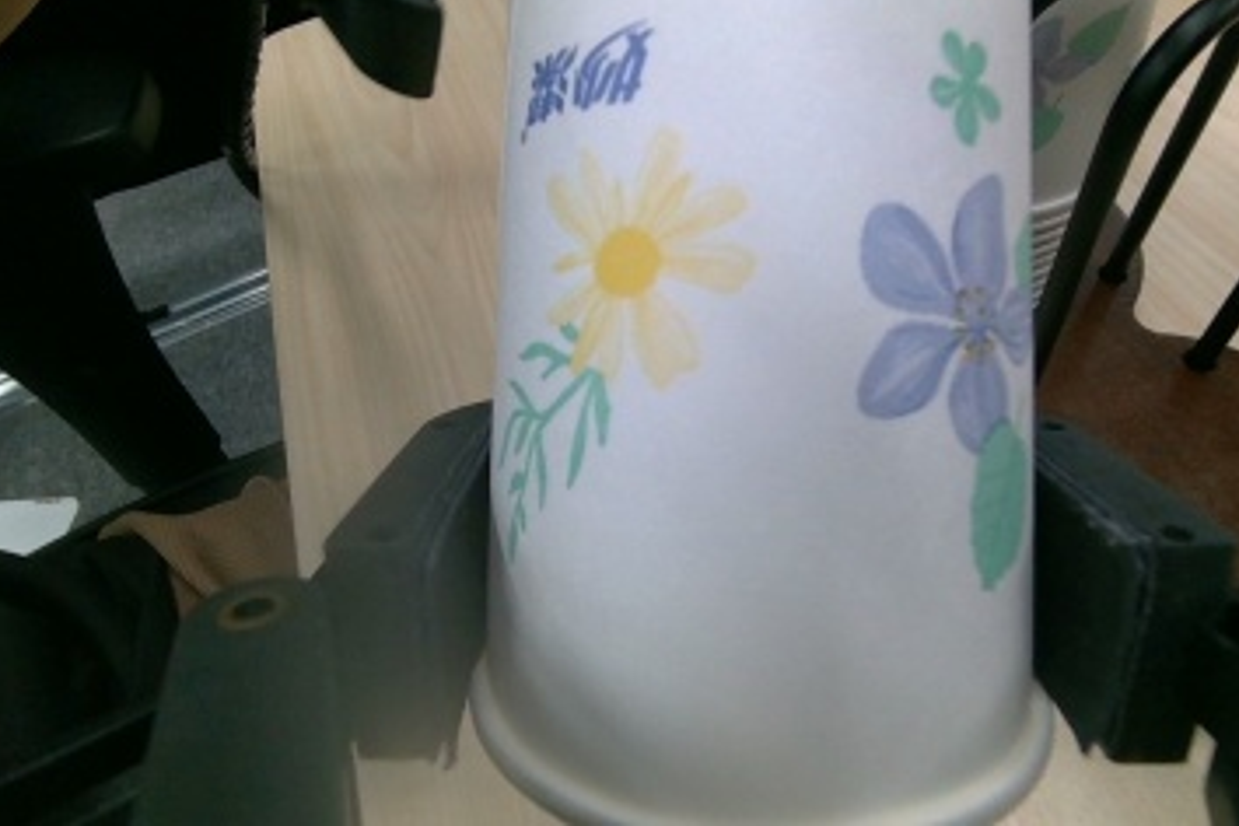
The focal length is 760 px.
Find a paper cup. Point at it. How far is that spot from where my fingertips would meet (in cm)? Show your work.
Where the fingertips would meet: pixel (730, 449), depth ~ 11.2 cm
Paper cup: pixel (757, 666), depth ~ 5.4 cm
Forward = object depth - fingertip depth = 5.4 - 11.2 = -5.8 cm
Right of the fingertips ~ -0.3 cm
Down from the fingertips ~ 1.2 cm
Straight-line distance = sqrt(forward**2 + right**2 + down**2) = sqrt((-5.8)**2 + (-0.3)**2 + 1.2**2) = 5.9 cm
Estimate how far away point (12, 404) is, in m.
1.262
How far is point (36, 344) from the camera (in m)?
0.407
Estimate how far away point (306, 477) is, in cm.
25.7
